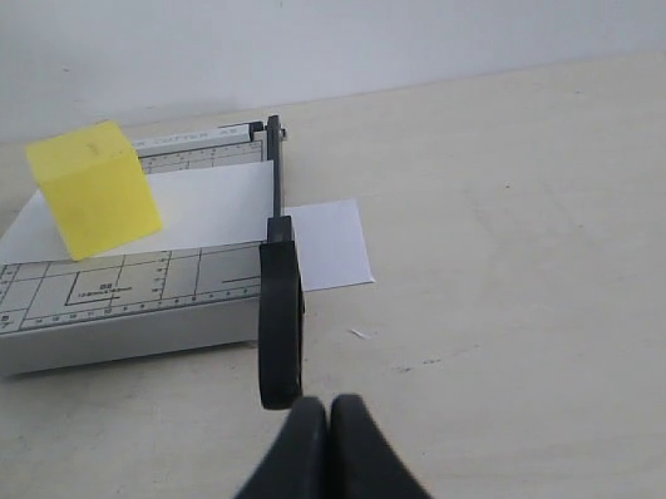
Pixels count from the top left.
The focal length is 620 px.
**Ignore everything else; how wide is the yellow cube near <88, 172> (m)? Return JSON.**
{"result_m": 0.059}

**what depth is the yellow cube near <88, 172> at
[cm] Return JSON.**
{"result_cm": 38.1}

